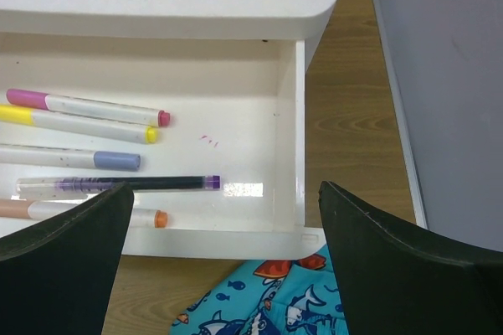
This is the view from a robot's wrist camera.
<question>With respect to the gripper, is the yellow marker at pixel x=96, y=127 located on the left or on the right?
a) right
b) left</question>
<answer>b</answer>
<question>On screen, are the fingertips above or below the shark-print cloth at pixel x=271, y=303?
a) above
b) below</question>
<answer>a</answer>
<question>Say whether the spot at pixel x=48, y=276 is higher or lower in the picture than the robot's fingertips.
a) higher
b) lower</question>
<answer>b</answer>
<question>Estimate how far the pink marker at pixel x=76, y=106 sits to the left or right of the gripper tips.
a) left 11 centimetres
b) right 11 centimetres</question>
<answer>a</answer>
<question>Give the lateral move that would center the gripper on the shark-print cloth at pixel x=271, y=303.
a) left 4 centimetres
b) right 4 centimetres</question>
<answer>b</answer>
